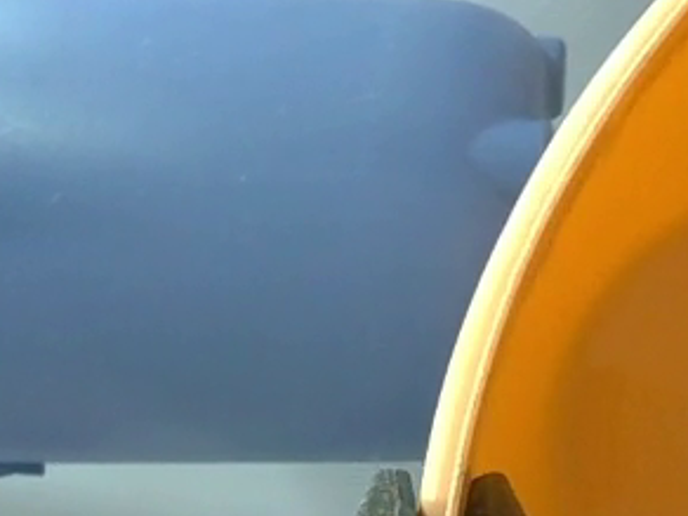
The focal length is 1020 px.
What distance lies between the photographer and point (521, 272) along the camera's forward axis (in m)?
0.115

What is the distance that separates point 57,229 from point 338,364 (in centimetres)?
11.7

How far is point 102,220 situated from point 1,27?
0.091 metres

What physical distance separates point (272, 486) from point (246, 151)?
15.07 inches

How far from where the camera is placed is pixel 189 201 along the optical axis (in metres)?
0.395

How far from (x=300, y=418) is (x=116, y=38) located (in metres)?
0.166

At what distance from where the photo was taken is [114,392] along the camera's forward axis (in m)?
0.420

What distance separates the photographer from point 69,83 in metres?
0.411

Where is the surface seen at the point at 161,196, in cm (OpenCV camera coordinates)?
(-6.7, -2.2, 39.7)

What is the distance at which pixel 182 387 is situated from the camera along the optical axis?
1.361ft

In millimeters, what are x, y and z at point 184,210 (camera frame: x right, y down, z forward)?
(-59, -16, 396)

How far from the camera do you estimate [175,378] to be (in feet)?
1.356

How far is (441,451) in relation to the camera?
114 millimetres

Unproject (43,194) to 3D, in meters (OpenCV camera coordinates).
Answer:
(-0.112, -0.022, 0.402)

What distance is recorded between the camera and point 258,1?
0.435 meters

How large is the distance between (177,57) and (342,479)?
0.380 meters

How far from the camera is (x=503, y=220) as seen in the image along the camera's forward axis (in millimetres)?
384

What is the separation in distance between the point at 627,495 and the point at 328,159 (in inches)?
8.81
